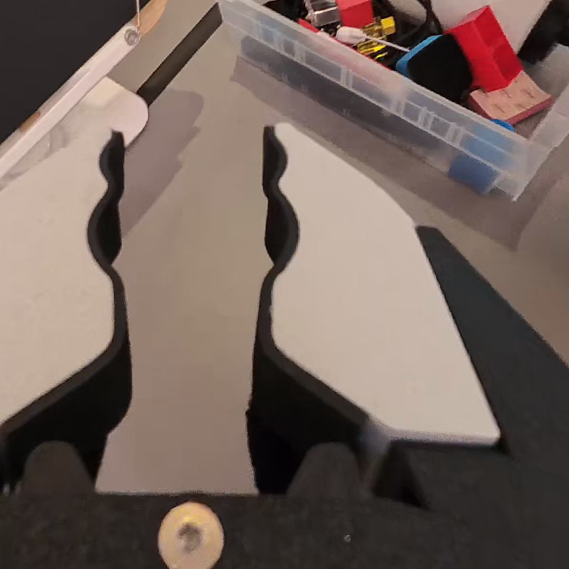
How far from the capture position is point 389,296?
85 mm

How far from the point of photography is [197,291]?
1.419 feet

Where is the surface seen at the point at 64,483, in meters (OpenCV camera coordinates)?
(-0.024, 0.020, 0.059)

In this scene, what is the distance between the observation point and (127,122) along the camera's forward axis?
0.476 meters

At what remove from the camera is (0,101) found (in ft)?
1.012

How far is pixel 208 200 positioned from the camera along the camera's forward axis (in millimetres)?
456

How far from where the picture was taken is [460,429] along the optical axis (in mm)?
71

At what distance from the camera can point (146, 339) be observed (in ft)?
1.385

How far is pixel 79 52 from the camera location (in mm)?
332

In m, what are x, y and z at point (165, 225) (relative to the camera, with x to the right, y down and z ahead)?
(-0.106, -0.053, 0.449)

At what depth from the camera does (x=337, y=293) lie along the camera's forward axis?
84 mm

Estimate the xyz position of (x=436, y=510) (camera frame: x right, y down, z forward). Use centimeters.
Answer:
(1.4, 2.2, 6.4)
